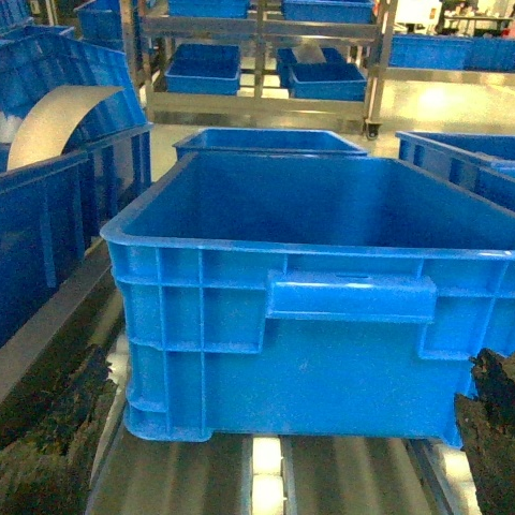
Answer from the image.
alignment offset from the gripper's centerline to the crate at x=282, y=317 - 9 mm to the right, 90 mm down
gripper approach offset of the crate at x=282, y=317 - 137 mm
